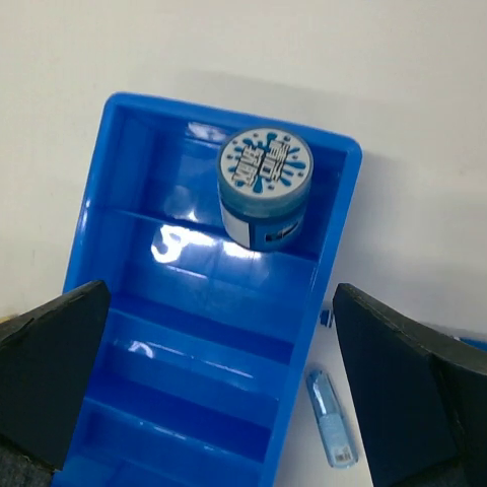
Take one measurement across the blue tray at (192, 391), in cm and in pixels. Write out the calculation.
Actual size ≈ 19.4 cm
Edge pixels: (66, 279), (312, 336)
Apparent size = √((312 − 66)² + (336 − 279)²) = 253 px
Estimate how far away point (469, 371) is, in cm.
6.8
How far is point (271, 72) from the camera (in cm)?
36.6
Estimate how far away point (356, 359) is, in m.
0.122
